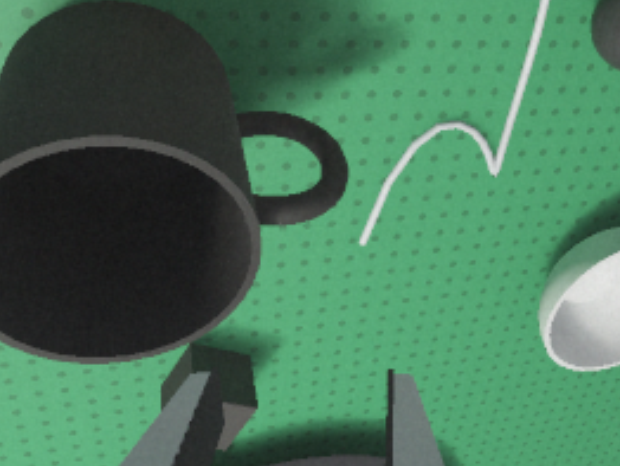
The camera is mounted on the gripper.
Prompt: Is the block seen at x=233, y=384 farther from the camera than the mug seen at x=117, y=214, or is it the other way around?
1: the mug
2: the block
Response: 2: the block

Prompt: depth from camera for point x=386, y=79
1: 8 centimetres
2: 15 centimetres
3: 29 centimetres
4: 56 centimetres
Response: 3: 29 centimetres

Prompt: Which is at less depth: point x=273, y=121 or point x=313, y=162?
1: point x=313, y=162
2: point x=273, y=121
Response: 2: point x=273, y=121

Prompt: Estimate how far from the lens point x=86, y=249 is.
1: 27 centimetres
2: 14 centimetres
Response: 1: 27 centimetres

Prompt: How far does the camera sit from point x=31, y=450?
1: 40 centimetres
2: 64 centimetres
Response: 1: 40 centimetres

